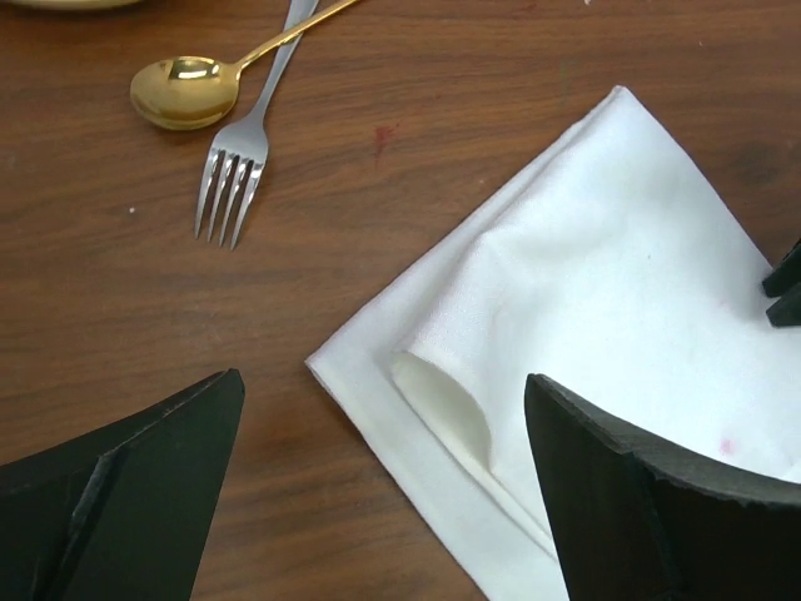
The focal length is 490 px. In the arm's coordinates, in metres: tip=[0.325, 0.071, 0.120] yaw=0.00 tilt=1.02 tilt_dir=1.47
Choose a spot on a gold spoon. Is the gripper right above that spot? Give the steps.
Gold spoon: at (182, 93)
Going straight down, the gripper lands at: (355, 386)
Offset right in the image ≈ -0.088 m
Offset up in the image ≈ 0.136 m
Image right, in the arm's axes = (cos(yaw), sin(yaw)) = (cos(0.00), sin(0.00)) = (1.000, 0.000)
Image up, in the arm's axes = (-sin(yaw), cos(yaw)) = (0.000, 1.000)
Move = offset right * image right + offset up * image up = -0.088 * (1.000, 0.000) + 0.136 * (0.000, 1.000) = (-0.088, 0.136) m
New position = tip + move = (0.325, 0.071) + (-0.088, 0.136) = (0.237, 0.207) m
Distance to move = sqrt((-0.088)^2 + 0.136^2) = 0.162 m
Lined up (within 0.02 m)? 0.162 >= 0.02, so no
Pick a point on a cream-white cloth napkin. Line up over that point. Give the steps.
Cream-white cloth napkin: at (605, 276)
Going straight down, the gripper lands at: (355, 386)
Offset right in the image ≈ 0.148 m
Offset up in the image ≈ 0.066 m
Image right, in the arm's axes = (cos(yaw), sin(yaw)) = (cos(0.00), sin(0.00)) = (1.000, 0.000)
Image up, in the arm's axes = (-sin(yaw), cos(yaw)) = (0.000, 1.000)
Move = offset right * image right + offset up * image up = 0.148 * (1.000, 0.000) + 0.066 * (0.000, 1.000) = (0.148, 0.066) m
New position = tip + move = (0.325, 0.071) + (0.148, 0.066) = (0.473, 0.137) m
Distance to move = sqrt(0.148^2 + 0.066^2) = 0.162 m
Lined up before the move (within 0.02 m)? 0.162 >= 0.02, so no
